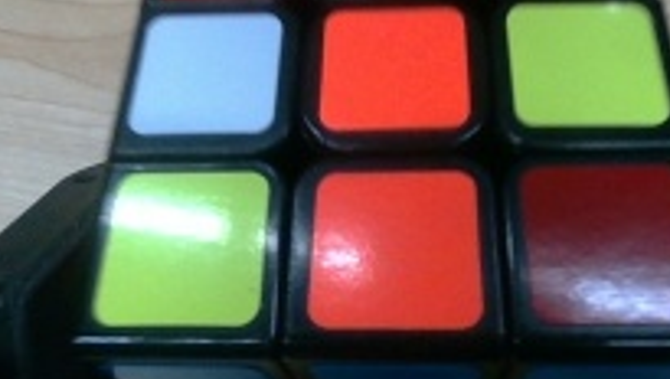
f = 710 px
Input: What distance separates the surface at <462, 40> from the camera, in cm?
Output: Around 6.2 cm.
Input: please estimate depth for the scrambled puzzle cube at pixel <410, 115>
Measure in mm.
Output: Around 60 mm.
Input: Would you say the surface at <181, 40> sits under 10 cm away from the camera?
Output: Yep.
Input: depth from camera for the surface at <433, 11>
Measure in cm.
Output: Around 6.4 cm.
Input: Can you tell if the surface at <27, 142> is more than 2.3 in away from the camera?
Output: Yep.
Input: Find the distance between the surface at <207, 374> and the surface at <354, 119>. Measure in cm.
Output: Around 2.4 cm.
